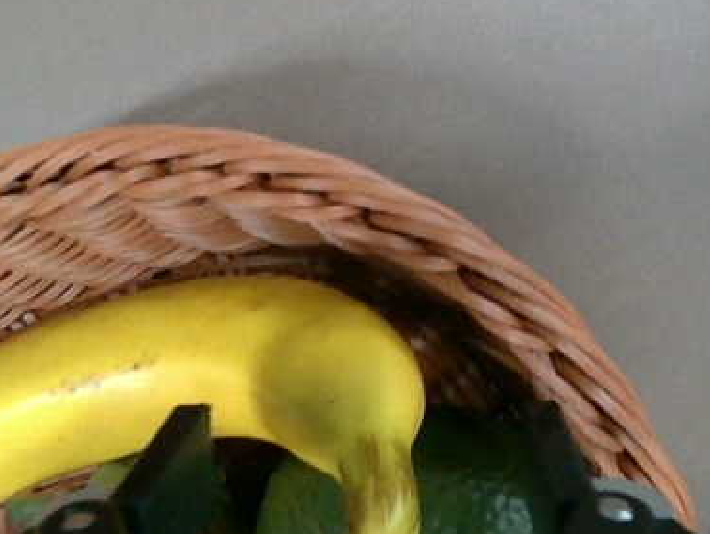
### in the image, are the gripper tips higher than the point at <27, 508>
yep

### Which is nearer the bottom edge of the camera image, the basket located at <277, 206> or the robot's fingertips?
the robot's fingertips

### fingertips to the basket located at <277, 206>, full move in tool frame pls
left by 20 mm / up by 49 mm / forward by 8 mm

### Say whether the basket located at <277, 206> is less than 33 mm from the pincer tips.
nope

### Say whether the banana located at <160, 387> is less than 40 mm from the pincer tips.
nope

